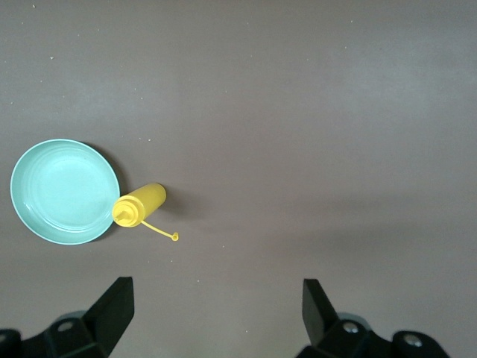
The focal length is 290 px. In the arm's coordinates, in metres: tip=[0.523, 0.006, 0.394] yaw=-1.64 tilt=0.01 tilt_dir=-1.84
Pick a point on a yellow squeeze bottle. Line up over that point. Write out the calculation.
Yellow squeeze bottle: at (131, 209)
Going straight down, the gripper lands at: (230, 187)
Error right in the image: about -0.137 m
Error up in the image: about -0.007 m
Image right, in the arm's axes = (cos(yaw), sin(yaw)) = (cos(-1.64), sin(-1.64)) = (-0.069, -0.998)
Image up, in the arm's axes = (-sin(yaw), cos(yaw)) = (0.998, -0.069)
Move = error right * image right + error up * image up = -0.137 * (-0.069, -0.998) + (-0.007) * (0.998, -0.069) = (0.002, 0.137) m
Target = tip + move = (0.523, 0.006) + (0.002, 0.137) = (0.525, 0.143) m
Distance to move = sqrt(0.002^2 + 0.137^2) = 0.137 m
Lined up before the move (within 0.02 m)? 0.137 >= 0.02, so no
